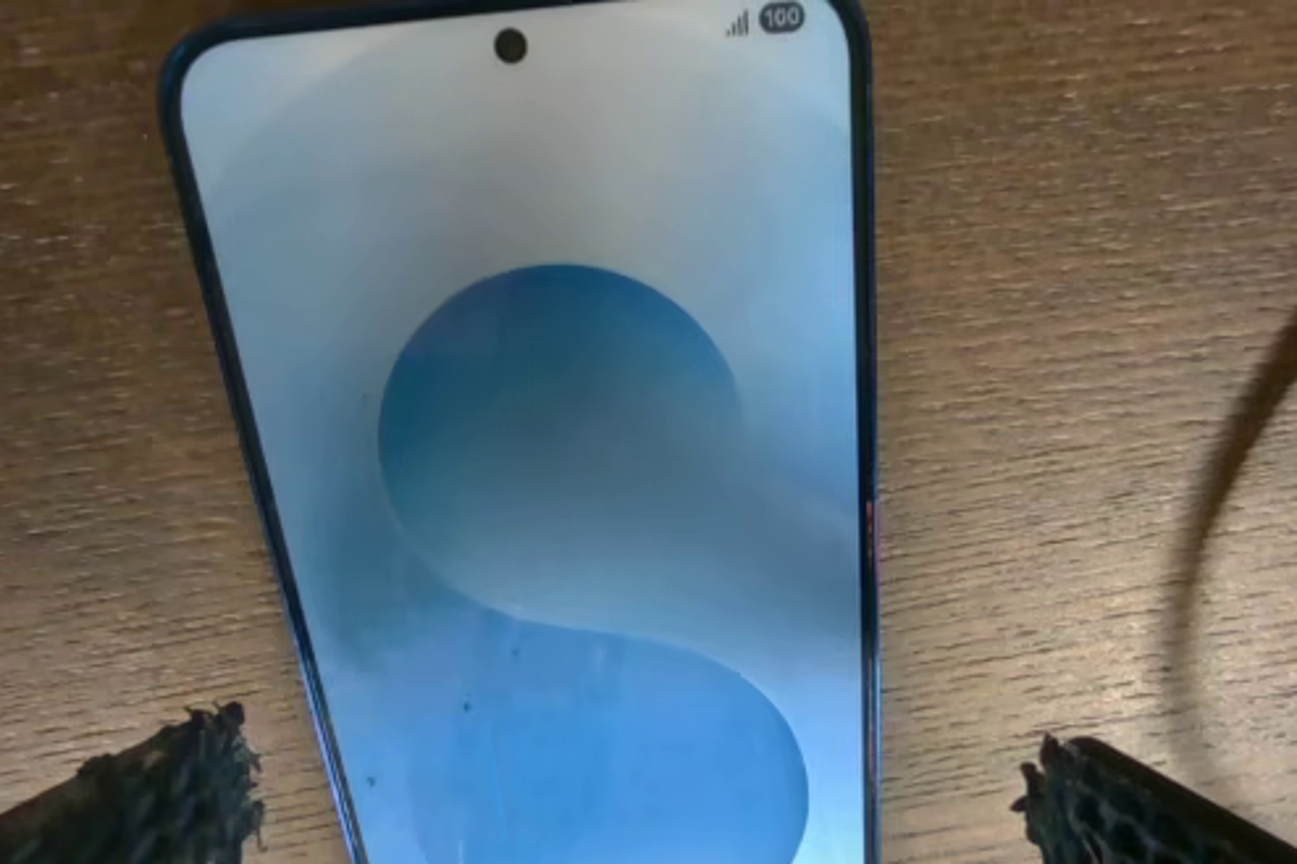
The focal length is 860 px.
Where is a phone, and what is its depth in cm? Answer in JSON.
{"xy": [531, 195], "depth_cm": 9.6}
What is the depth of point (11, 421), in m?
0.109
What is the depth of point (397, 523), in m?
0.106
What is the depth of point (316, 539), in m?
0.107
